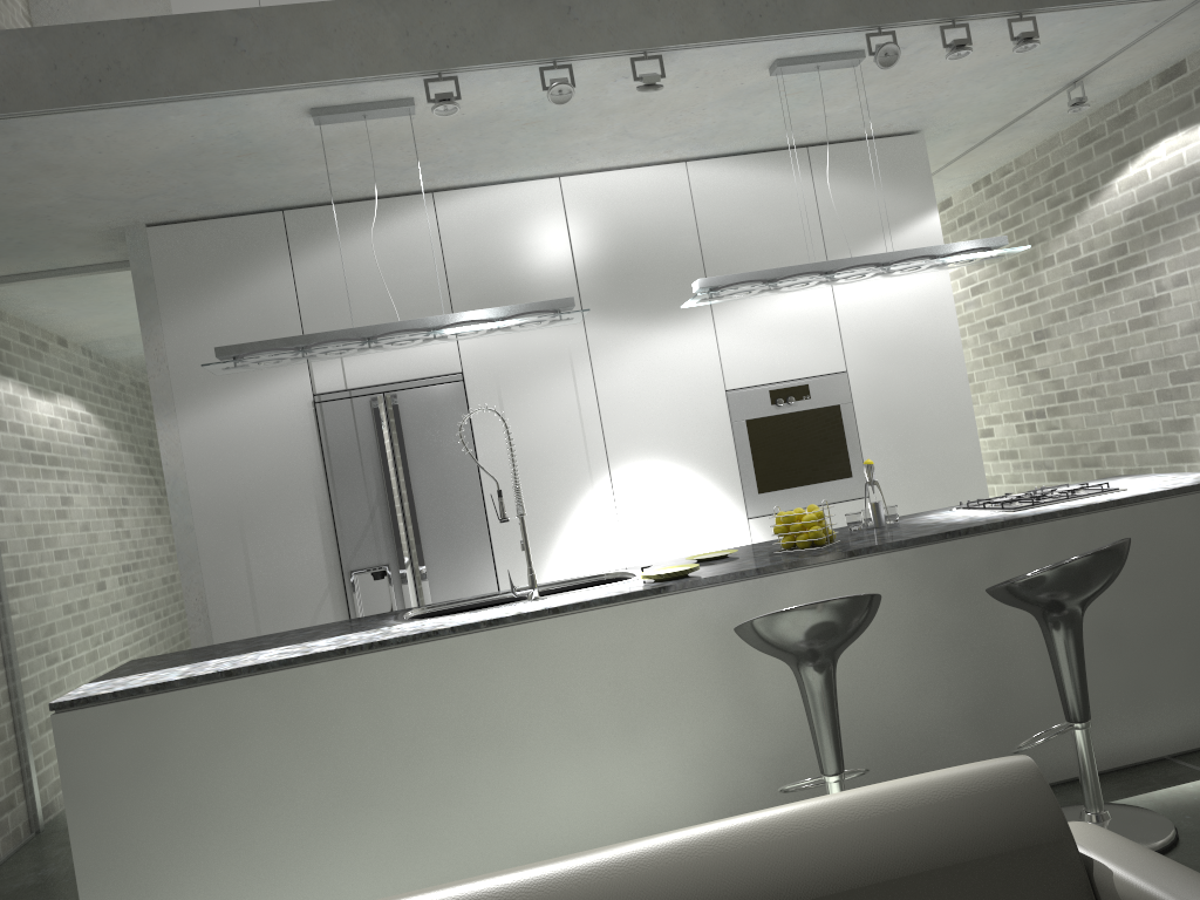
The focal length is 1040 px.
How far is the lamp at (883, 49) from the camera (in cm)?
423.2
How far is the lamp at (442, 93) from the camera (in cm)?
394.6
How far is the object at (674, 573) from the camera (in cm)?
375.8
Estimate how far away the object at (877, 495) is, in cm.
432.5
